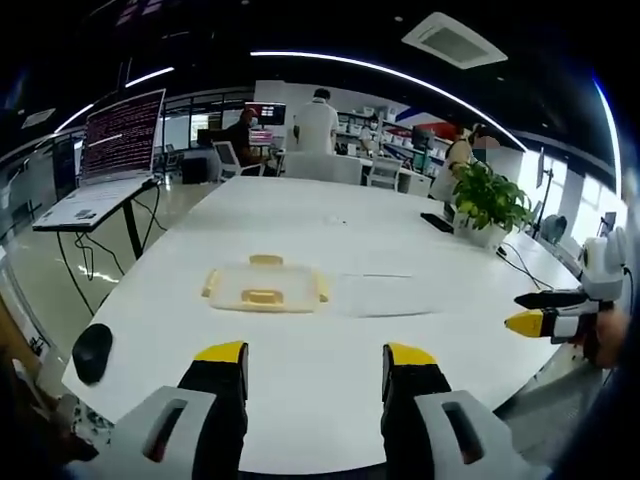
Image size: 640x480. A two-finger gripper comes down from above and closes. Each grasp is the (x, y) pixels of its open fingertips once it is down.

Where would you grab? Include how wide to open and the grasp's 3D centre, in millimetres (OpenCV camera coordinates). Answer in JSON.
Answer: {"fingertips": [[244, 265], [288, 267]], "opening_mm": 82, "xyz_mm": [-92, 35, 381]}

